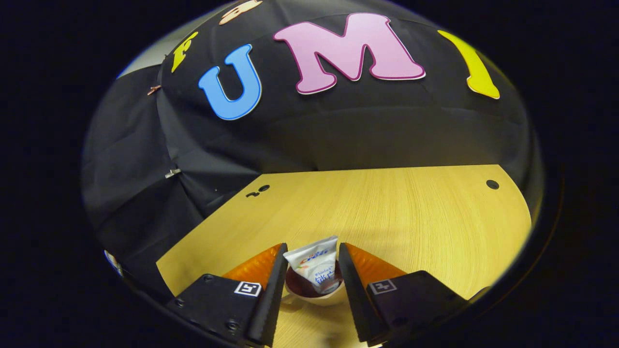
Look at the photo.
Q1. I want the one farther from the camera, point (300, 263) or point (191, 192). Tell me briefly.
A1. point (191, 192)

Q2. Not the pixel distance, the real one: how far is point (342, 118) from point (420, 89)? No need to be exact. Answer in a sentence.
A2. That's roughly 258 millimeters.

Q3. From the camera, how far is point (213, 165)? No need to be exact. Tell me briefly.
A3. 720 millimeters or so.

